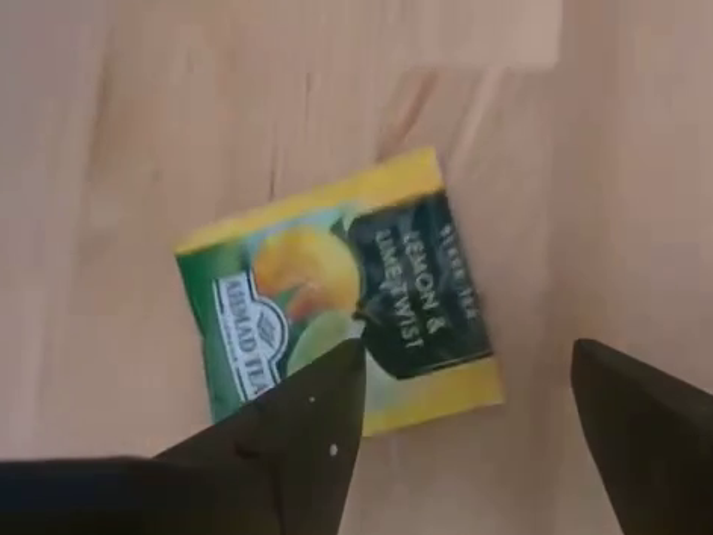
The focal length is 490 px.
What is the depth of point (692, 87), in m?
0.118
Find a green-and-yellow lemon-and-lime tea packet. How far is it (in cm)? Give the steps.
Location: (333, 265)
Edges: (203, 348), (469, 273)
Span in pixels = √((469 − 203)² + (348 − 273)²) = 276 px
Real span ≈ 7.4 cm
Distance from the camera = focal length × real span / span in pixels = 490 × 7.4 / 276 = 13.1 cm
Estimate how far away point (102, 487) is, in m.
0.034
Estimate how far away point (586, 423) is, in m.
0.099
